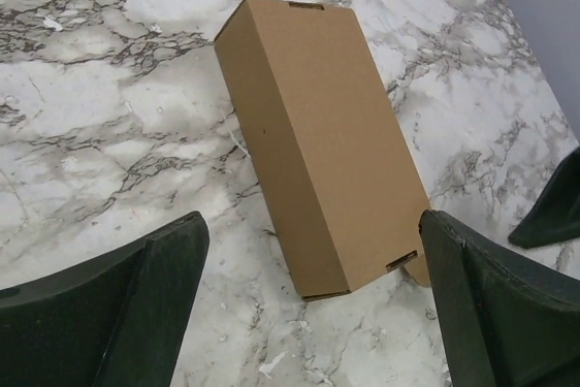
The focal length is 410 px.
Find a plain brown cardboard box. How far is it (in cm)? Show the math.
Position in the image: (345, 195)
Edge pixels: (279, 1), (373, 280)
Span in the image = √((373 - 279)² + (280 - 1)²) = 294 px
Real span ≈ 17.8 cm
Distance = focal length · real span / span in the image = 410 · 17.8 / 294 = 24.8 cm
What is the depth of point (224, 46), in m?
0.264
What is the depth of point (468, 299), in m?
0.103
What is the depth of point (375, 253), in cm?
23.4
